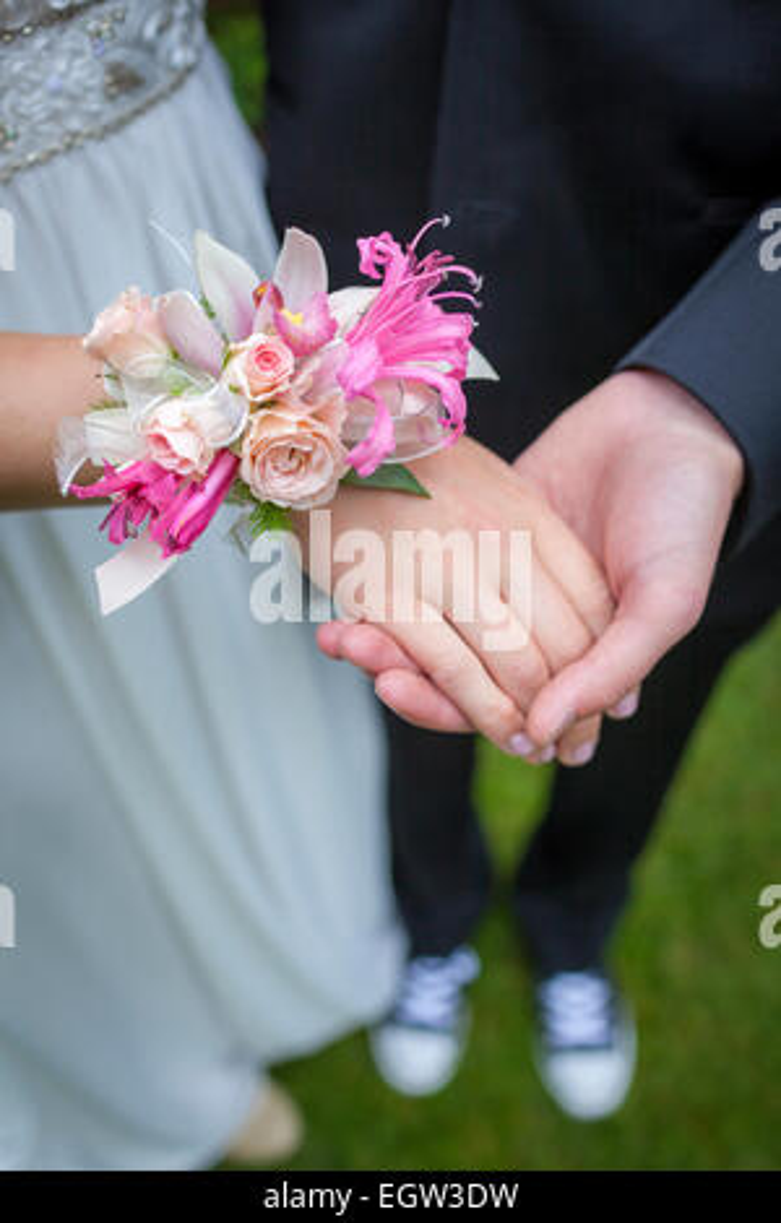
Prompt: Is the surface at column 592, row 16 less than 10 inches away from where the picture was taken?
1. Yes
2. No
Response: 2. No

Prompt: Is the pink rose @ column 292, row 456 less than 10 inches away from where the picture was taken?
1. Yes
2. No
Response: 2. No

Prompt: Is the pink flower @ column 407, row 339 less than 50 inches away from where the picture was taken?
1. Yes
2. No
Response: 1. Yes

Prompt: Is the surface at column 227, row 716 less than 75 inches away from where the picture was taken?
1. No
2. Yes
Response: 2. Yes

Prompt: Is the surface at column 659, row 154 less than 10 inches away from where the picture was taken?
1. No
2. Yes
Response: 1. No

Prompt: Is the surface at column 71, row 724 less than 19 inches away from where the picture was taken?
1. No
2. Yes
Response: 1. No

